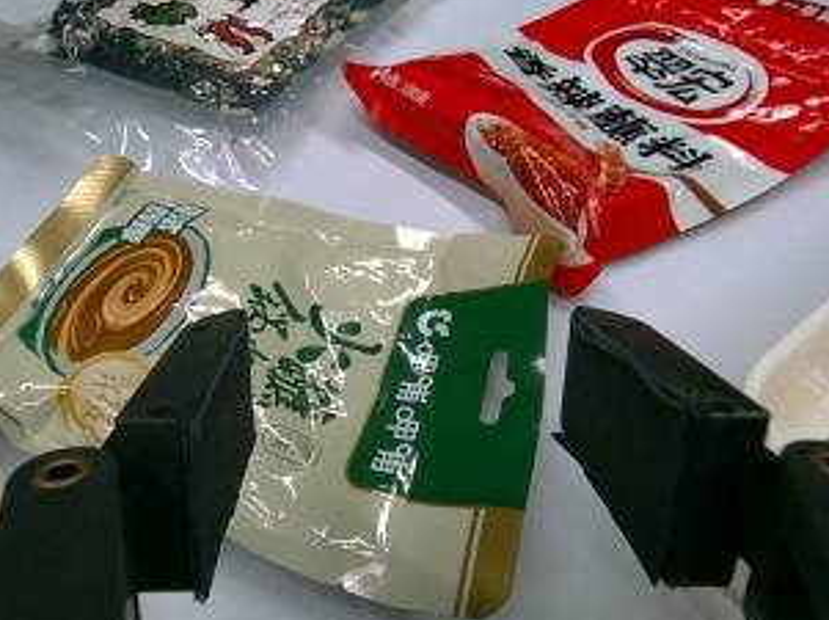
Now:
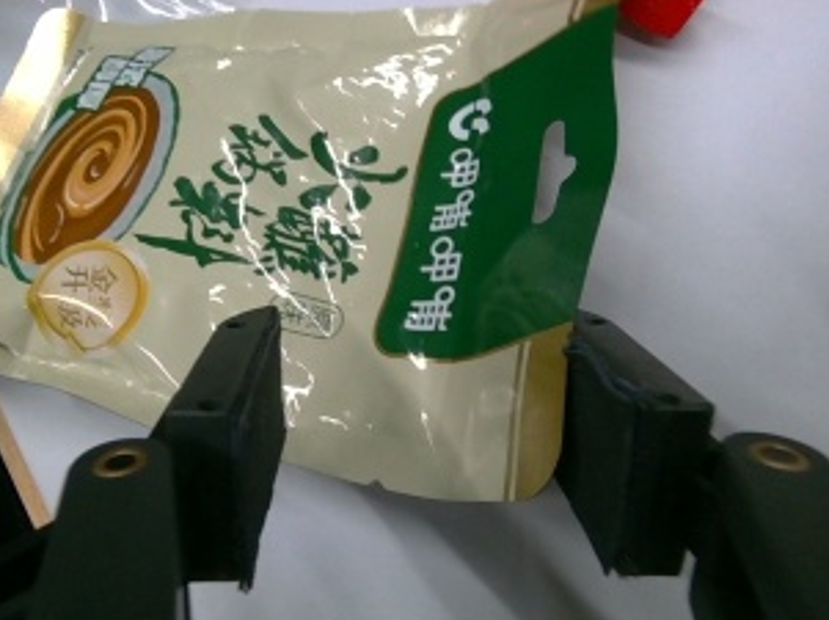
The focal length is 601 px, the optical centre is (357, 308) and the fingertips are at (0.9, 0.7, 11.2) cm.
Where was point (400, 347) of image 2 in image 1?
[365, 482]
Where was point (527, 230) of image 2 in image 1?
[476, 424]
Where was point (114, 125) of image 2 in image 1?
[152, 261]
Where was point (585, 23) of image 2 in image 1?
[528, 286]
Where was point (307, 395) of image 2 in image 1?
[285, 510]
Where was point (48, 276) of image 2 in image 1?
[80, 374]
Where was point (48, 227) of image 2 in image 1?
[85, 332]
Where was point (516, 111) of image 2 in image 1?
[470, 329]
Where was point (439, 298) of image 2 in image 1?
[399, 451]
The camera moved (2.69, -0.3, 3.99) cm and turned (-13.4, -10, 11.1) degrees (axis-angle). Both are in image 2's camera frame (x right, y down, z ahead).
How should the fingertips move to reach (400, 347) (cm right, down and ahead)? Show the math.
Same point in image 1: (365, 482)
Lens distortion: small
Without the rotation = (365, 482) rotated by (13.4, 10, -11.1) degrees = (488, 325)
Parallax in x = 488 - 400 = 88 px
Pixels from centre = 488 - 357 = 131 px
Depth = (focal length × move right - pixels from centre × move ahead) / parallax = (601 × 2.69 - 131 × 3.99) / 88 = (1616.69 - 522.69) / 88 = 1094 / 88 = 12.4 cm
Right of the camera = (x - centre x) × depth / focal length = (400 - 357) × 12.4 / 601 = 0.9 cm
Down from the camera = (y - centre y) × depth / focal length = (347 - 308) × 12.4 / 601 = 0.8 cm
Offset = (right, down, depth) - fingertips = (0.9, 0.8, 12.4) - (0.9, 0.7, 11.2) = (0.0, 0.1, 1.2) cm
Would the fingertips close on that exact spot? maybe
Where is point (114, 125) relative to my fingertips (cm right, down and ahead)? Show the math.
Same point in image 1: (152, 261)
Lens distortion: small
Without the rotation = (152, 261) rotated by (13.4, 10, -11.1) degrees = (239, 151)
Parallax in x = 239 - 114 = 125 px
Pixels from centre = 239 - 357 = -118 px
Depth = (focal length × move right - pixels from centre × move ahead) / parallax = (601 × 2.69 - (-118) × 3.99) / 125 = (1616.69 - (-470.82)) / 125 = 2087.51 / 125 = 16.7 cm
Right of the camera = (x - centre x) × depth / focal length = (114 - 357) × 16.7 / 601 = -6.8 cm
Down from the camera = (y - centre y) × depth / focal length = (125 - 308) × 16.7 / 601 = -5.1 cm
Offset = (right, down, depth) - fingertips = (-6.8, -5.1, 16.7) - (0.9, 0.7, 11.2) = (-7.7, -5.8, 5.5) cm
Would the fingertips close on that exact spot? no
